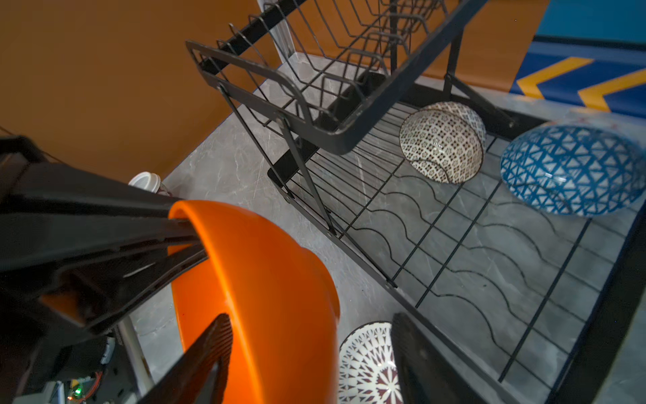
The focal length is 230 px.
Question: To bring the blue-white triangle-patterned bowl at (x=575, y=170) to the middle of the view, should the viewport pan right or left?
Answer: Right

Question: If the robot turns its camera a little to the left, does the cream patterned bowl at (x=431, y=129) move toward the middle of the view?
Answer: No

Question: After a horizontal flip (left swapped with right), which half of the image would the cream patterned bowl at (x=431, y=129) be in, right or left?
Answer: Left

